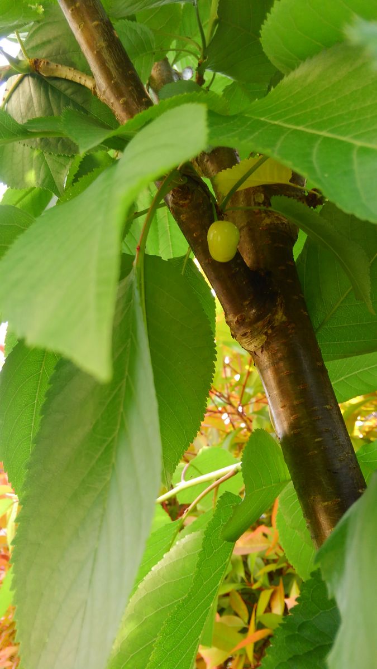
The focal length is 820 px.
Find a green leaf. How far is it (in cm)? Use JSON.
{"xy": [177, 355], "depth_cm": 29.3}
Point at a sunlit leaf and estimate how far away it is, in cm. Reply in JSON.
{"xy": [258, 481], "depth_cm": 31.7}
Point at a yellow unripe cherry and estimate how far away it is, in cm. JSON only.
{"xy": [223, 240], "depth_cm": 27.0}
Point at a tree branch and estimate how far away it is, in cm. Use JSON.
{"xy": [62, 73], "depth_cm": 36.0}
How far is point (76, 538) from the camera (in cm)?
24.2
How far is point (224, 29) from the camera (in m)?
0.36
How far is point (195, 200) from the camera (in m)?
0.29
